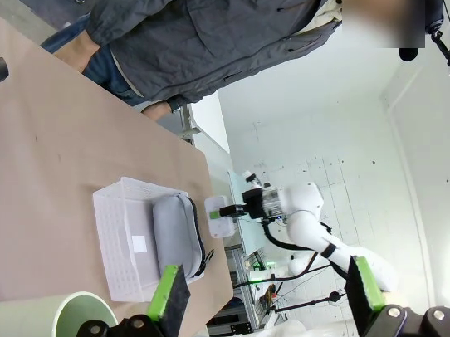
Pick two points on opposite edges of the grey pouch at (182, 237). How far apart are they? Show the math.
Physical size ≈ 18.6 cm
Edges: (175, 195), (189, 277)
Apparent size = √((189 − 175)² + (277 − 195)²) = 83 px
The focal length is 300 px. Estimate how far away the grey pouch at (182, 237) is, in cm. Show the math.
Depth = focal length × physical size / apparent size = 300 × 18.6 / 83 = 67.2 cm
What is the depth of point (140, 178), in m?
0.673
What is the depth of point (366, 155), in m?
3.531
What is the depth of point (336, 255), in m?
0.834
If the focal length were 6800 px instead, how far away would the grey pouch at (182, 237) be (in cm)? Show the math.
Depth = focal length × physical size / apparent size = 6800 × 18.6 / 83 = 1523.9 cm
